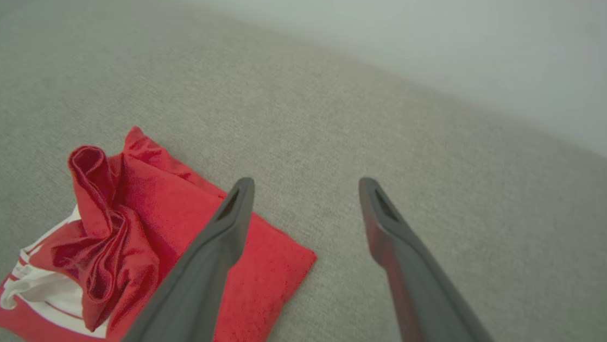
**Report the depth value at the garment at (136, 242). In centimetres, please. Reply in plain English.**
The depth is 18.2 cm.

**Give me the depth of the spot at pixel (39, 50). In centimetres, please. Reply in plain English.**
It's 35.7 cm away.

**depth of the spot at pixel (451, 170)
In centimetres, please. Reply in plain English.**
Depth: 27.2 cm.

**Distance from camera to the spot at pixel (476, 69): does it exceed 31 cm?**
Yes

